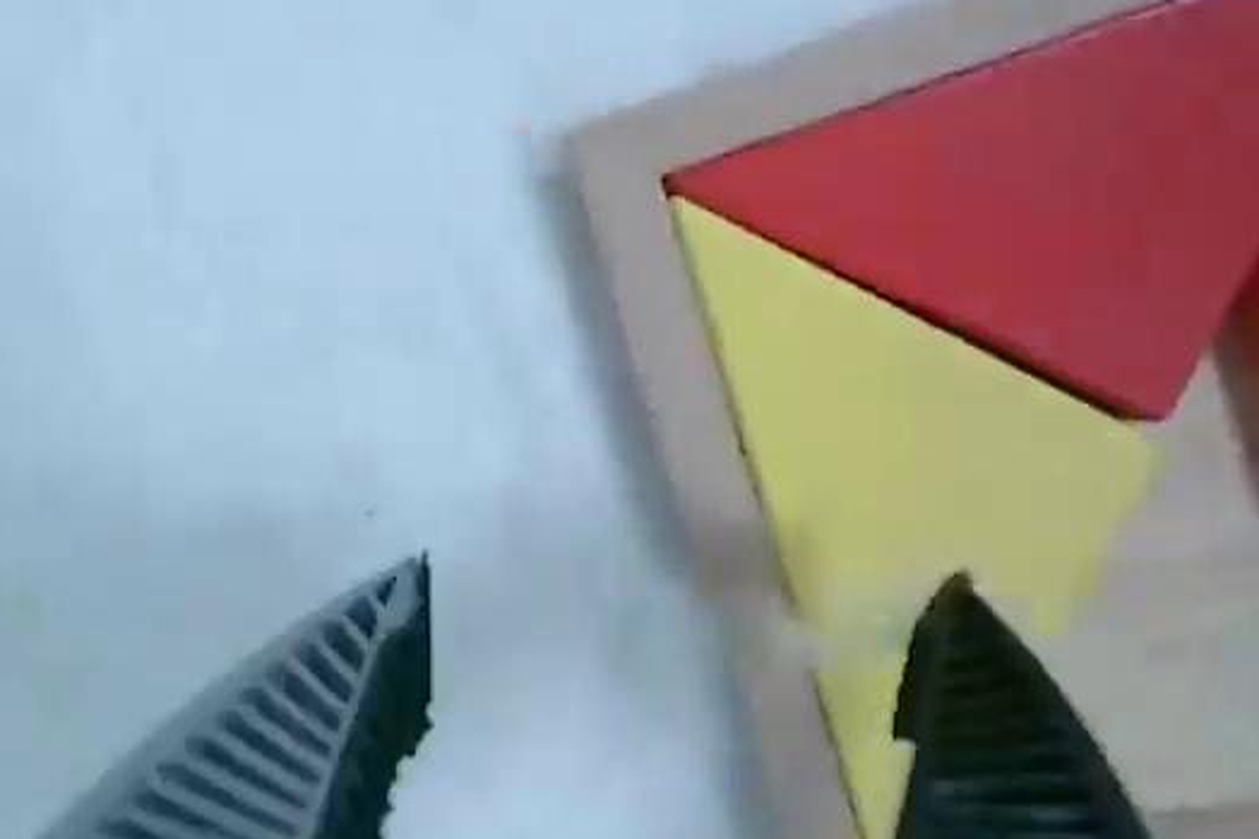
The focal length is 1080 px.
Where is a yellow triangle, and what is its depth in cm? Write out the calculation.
Pixel: (904, 453)
Opposite edges: (771, 533), (1131, 422)
Size in pixels = sqrt((1131 - 771)^2 + (533 - 422)^2) = 377 px
True size: about 4.5 cm
Distance = focal length * true size / size in pixels = 1080 * 4.5 / 377 = 12.9 cm
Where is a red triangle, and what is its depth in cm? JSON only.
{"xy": [1024, 188], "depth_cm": 13.1}
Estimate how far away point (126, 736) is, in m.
0.16
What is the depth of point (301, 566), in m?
0.15
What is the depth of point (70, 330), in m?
0.15
